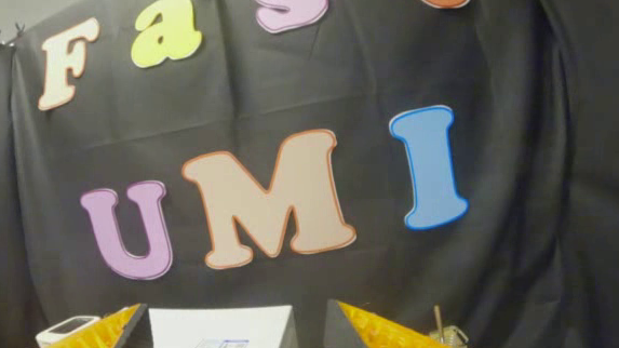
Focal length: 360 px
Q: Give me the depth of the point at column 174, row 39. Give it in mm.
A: 794
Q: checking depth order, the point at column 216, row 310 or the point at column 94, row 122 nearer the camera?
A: point at column 216, row 310
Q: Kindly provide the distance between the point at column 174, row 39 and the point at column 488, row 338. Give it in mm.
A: 1262
